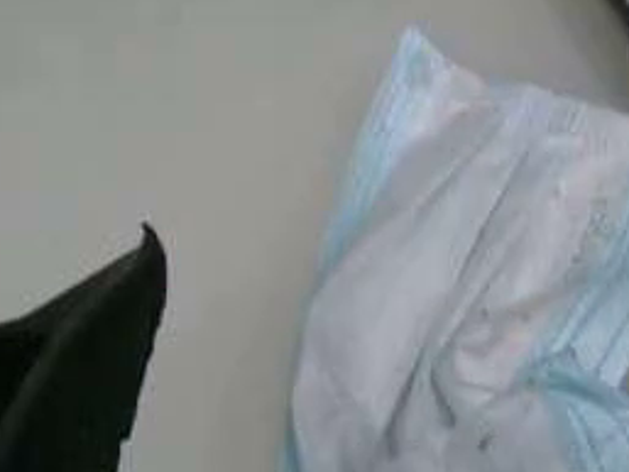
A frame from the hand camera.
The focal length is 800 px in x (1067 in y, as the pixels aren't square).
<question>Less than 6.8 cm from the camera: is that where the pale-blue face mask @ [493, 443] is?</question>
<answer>No.</answer>
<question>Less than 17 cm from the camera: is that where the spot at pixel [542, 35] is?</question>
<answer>No.</answer>
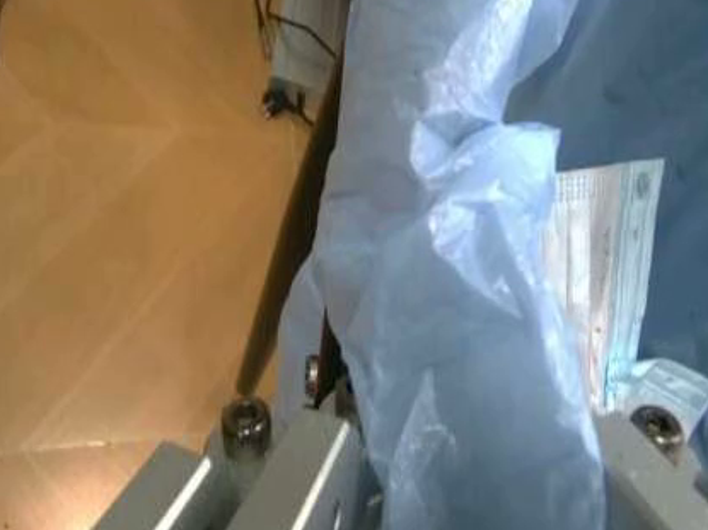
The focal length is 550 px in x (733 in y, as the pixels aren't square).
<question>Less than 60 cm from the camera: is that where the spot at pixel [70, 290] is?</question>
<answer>No.</answer>
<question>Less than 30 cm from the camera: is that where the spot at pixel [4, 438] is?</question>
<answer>No.</answer>
